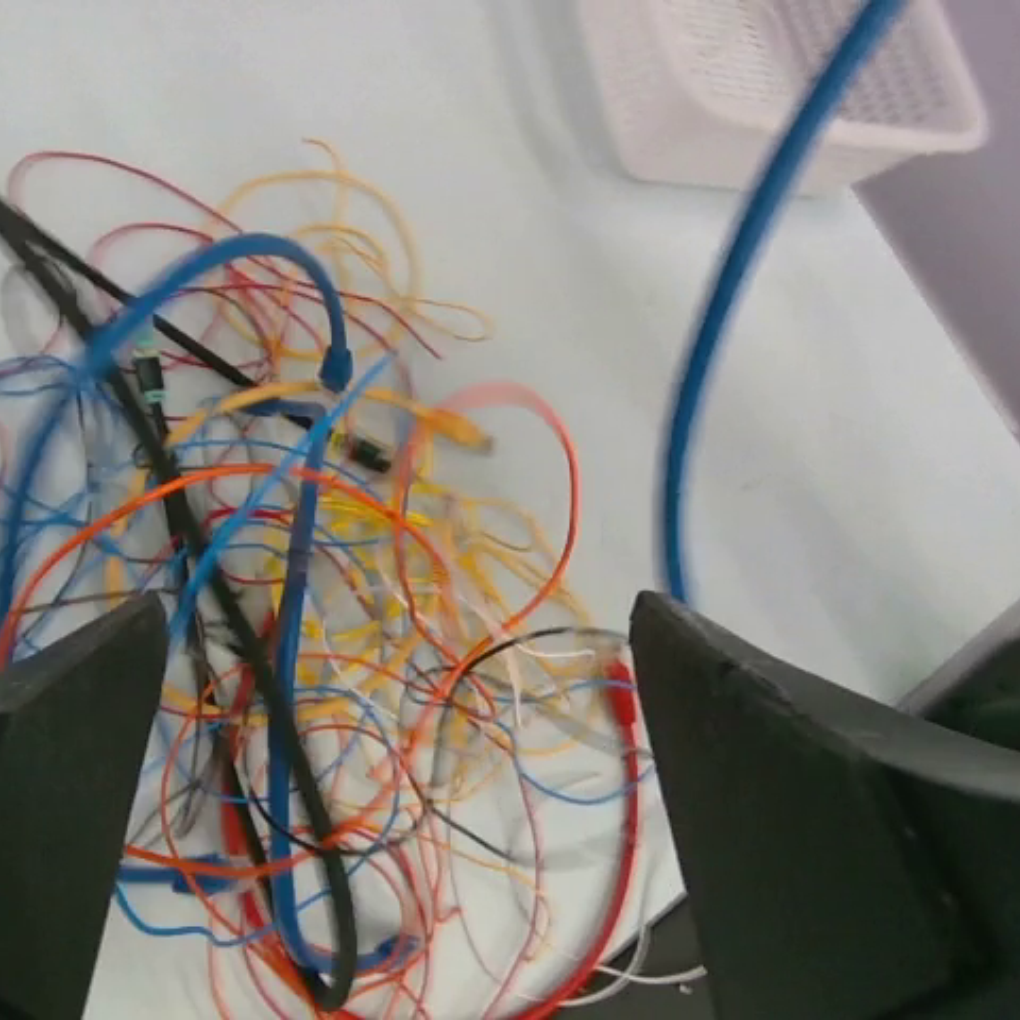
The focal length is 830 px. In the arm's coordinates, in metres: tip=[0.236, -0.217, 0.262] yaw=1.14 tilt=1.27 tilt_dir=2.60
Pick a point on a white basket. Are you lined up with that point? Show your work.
White basket: pixel (676, 83)
Where the gripper would land if lowered vertically: (224, 746)
Offset right in the image: about 0.212 m
Offset up in the image: about 0.354 m
Image right, in the arm's axes = (cos(yaw), sin(yaw)) = (cos(1.14), sin(1.14)) = (0.418, 0.909)
Image up, in the arm's axes = (-sin(yaw), cos(yaw)) = (-0.909, 0.418)
Move = offset right * image right + offset up * image up = 0.212 * (0.418, 0.909) + 0.354 * (-0.909, 0.418) = (-0.233, 0.341) m
Target = tip + move = (0.236, -0.217) + (-0.233, 0.341) = (0.003, 0.124) m
Length of the move = sqrt((-0.233)^2 + 0.341^2) = 0.413 m
Lined up (within 0.02 m)? 0.413 >= 0.02, so no
